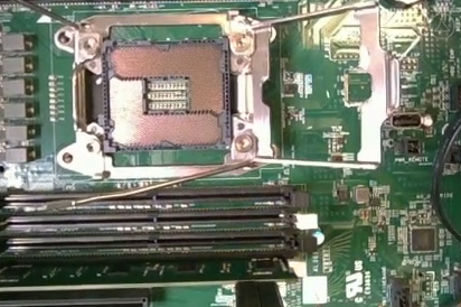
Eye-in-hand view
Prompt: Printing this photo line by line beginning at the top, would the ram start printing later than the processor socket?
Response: yes

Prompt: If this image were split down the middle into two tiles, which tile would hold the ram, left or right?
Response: left

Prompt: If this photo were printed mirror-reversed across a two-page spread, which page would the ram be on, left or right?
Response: right

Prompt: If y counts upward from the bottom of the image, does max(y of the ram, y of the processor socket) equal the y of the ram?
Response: no

